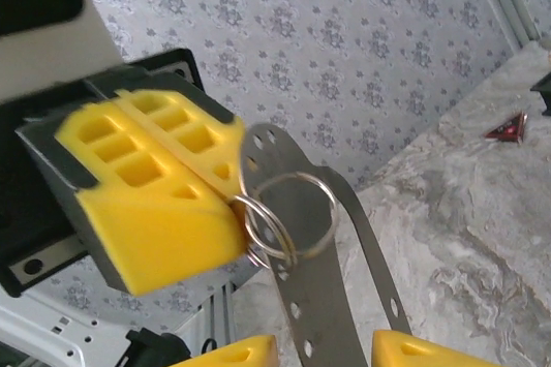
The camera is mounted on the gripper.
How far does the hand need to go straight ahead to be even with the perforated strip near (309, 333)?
Approx. 7 mm.
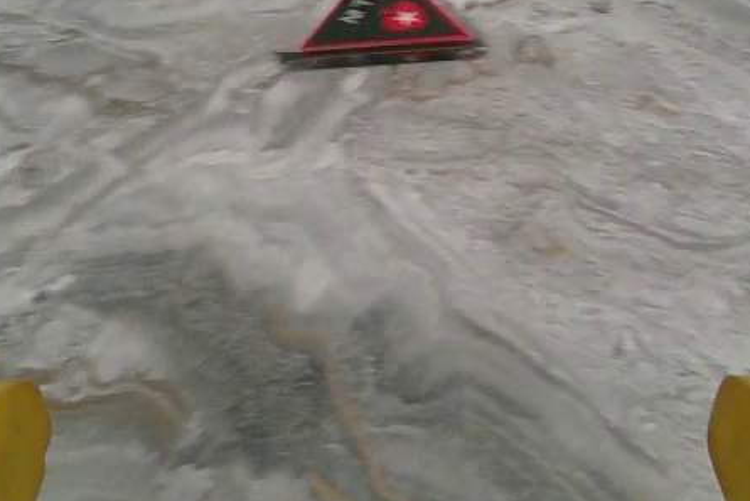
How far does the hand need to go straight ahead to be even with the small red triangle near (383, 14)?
Approx. 164 mm.
